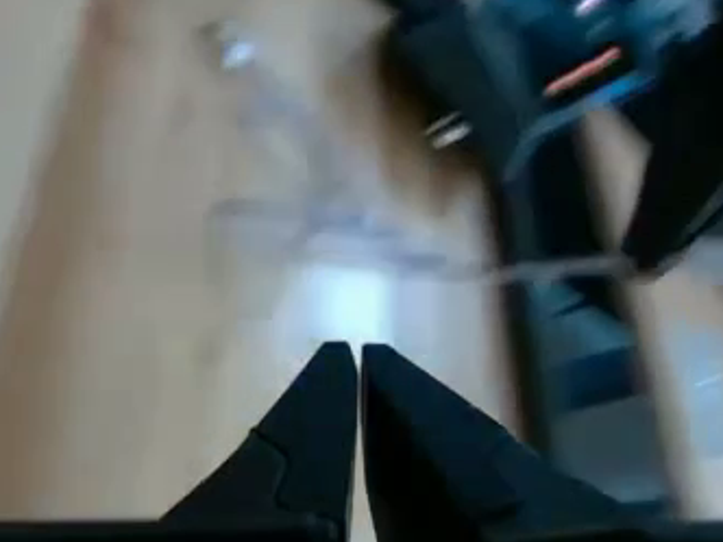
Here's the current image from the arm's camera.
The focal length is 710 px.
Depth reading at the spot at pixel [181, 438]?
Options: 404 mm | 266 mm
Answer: 266 mm
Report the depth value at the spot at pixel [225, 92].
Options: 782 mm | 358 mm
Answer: 358 mm
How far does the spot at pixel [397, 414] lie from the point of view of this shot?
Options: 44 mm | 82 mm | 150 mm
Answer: 82 mm
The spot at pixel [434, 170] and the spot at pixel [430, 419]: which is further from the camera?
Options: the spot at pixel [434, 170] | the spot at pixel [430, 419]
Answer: the spot at pixel [434, 170]
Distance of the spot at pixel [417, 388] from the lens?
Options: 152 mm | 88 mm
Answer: 88 mm
